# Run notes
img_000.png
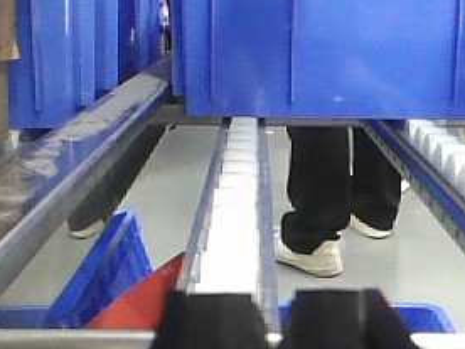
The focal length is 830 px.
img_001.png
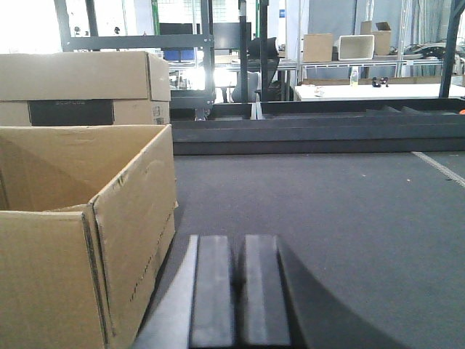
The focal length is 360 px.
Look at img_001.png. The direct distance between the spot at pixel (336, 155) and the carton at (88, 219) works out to 802 millimeters.
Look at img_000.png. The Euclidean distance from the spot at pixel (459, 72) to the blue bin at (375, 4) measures 91 millimeters.
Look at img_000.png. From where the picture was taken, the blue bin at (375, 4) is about 666 millimeters away.
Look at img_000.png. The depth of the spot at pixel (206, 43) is 681 millimeters.
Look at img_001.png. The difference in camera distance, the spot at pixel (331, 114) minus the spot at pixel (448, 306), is 1350 millimeters.
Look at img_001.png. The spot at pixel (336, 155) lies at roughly 988 millimeters from the camera.
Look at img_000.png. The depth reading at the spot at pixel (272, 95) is 691 millimeters.
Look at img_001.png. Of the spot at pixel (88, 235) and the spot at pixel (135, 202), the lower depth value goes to the spot at pixel (88, 235).
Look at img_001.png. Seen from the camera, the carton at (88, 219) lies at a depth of 297 millimeters.
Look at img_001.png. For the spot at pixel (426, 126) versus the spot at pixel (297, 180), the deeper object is the spot at pixel (426, 126).
